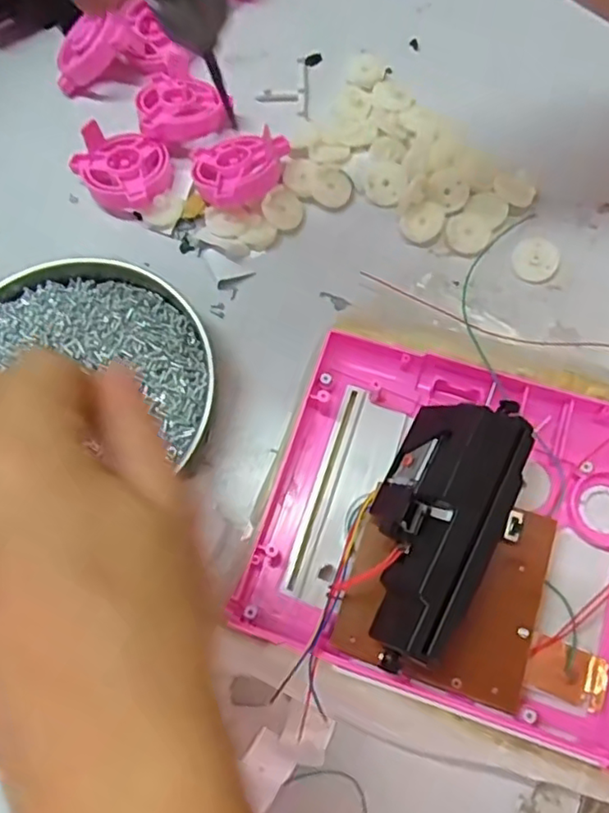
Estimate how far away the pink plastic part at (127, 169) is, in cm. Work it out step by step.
Endpoints: (74, 154), (167, 190)
Actual size ≈ 5.5 cm
Size in pixels = √((167 − 74)² + (190 − 154)²) = 100 px
Focal length ≈ 640 px
Distance = focal length × actual size ÷ size in pixels = 640 × 5.5 ÷ 100 = 35.2 cm
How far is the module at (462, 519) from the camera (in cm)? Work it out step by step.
Endpoints: (511, 401), (382, 664)
Actual size ≈ 10.9 cm
Size in pixels = √((511 − 382)² + (664 − 401)²) = 293 px
Distance = focal length × actual size ÷ size in pixels = 640 × 10.9 ÷ 293 = 23.8 cm
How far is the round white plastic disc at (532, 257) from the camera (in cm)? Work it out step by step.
Endpoints: (511, 260), (560, 260)
Actual size ≈ 2.6 cm
Size in pixels = 560 − 511 = 49 px
Distance = focal length × actual size ÷ size in pixels = 640 × 2.6 ÷ 49 = 34.0 cm
